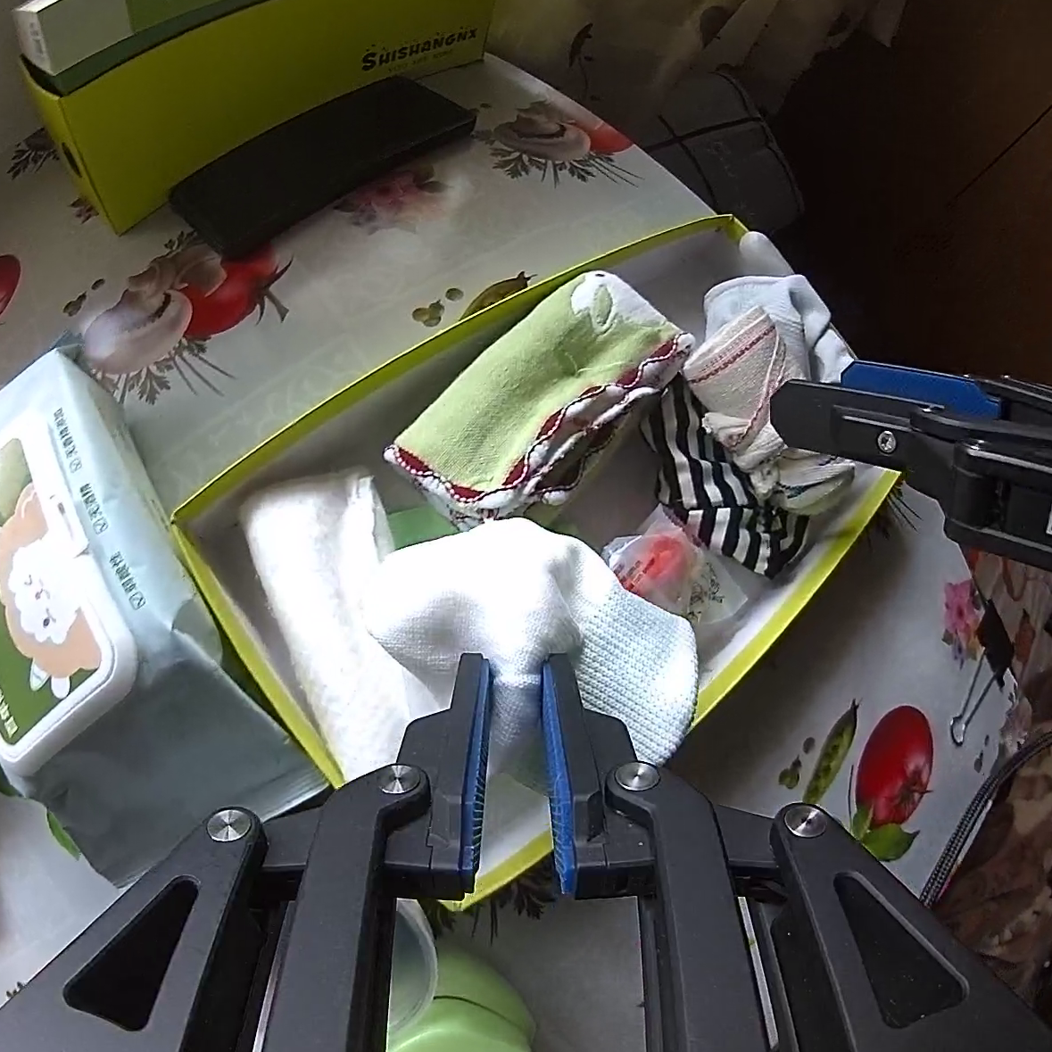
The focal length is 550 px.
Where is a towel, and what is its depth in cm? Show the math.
Pixel: (510, 438)
Edges: (489, 348), (596, 455)
Apparent size = sqrt((596 - 489)^2 + (455 - 348)^2) = 151 px
Real size ≈ 5.1 cm
Distance = focal length * real size / apparent size = 550 * 5.1 / 151 = 18.6 cm
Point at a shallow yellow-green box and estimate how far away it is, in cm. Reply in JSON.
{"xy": [674, 265], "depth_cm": 23.1}
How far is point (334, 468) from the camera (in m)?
0.177
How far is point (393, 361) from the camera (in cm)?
17.4
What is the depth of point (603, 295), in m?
0.188
